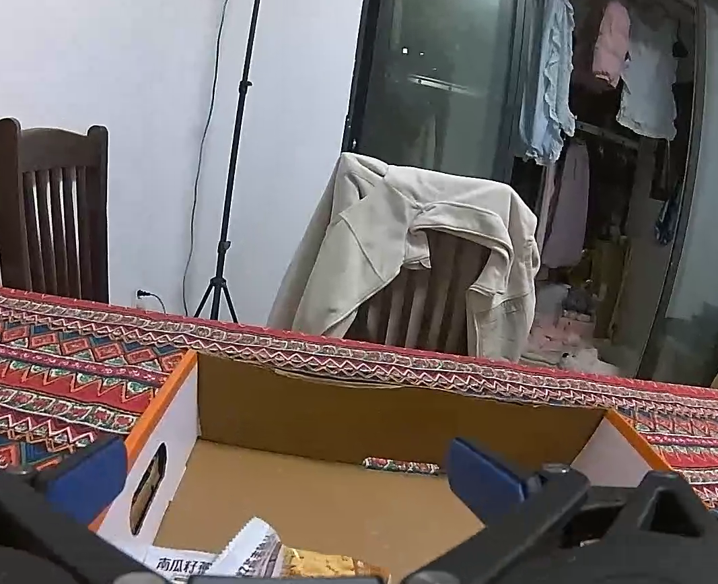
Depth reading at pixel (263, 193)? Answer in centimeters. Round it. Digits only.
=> 176
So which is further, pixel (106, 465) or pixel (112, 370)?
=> pixel (112, 370)
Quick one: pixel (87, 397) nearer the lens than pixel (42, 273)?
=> yes
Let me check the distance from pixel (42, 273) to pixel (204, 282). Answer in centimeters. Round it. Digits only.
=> 101
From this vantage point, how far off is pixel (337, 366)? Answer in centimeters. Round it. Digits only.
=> 53
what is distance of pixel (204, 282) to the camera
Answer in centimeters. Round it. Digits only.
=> 177
